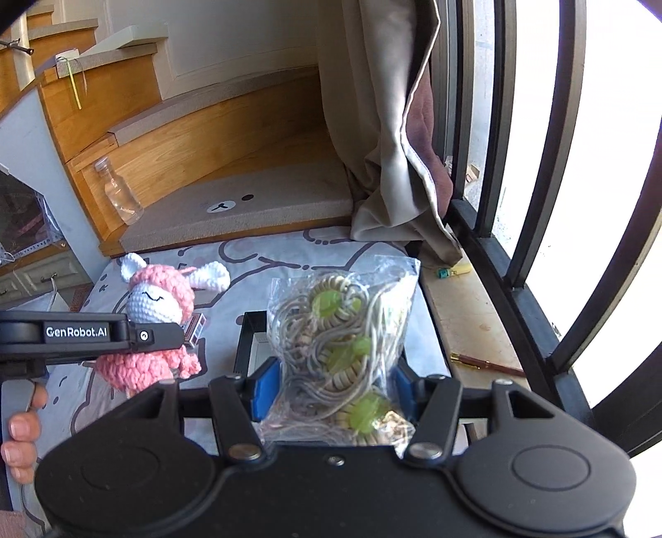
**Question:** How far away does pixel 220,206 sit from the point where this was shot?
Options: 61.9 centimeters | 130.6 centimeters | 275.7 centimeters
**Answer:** 61.9 centimeters

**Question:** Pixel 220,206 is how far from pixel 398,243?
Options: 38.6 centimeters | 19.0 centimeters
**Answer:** 38.6 centimeters

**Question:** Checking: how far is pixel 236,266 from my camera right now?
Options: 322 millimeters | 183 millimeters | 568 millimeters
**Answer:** 568 millimeters

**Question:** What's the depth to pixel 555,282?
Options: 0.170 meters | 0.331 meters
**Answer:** 0.331 meters

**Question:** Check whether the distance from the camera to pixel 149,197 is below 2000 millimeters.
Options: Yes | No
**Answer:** Yes

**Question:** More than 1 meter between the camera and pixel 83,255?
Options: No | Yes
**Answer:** No

